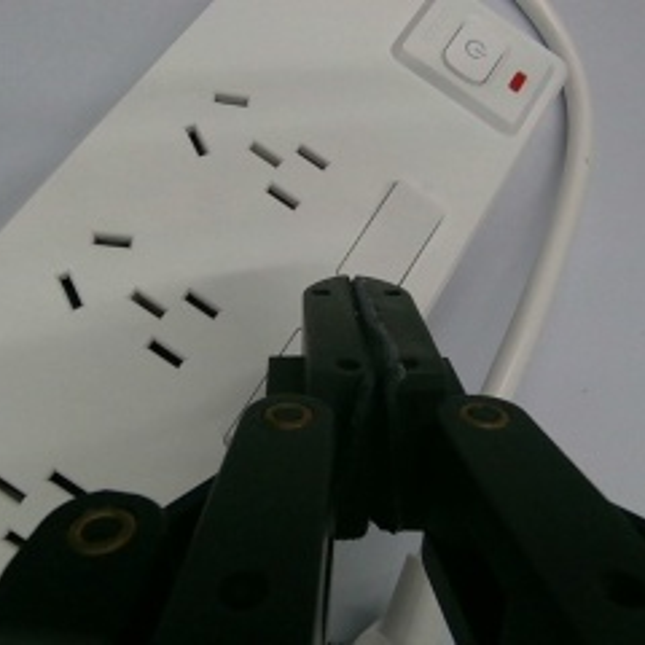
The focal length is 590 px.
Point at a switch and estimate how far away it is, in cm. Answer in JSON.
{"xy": [477, 49], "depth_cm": 15.1}
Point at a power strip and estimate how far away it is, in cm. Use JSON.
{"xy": [296, 159], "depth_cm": 13.6}
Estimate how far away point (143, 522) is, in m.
0.060
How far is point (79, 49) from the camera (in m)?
0.158
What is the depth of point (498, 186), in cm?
14.6
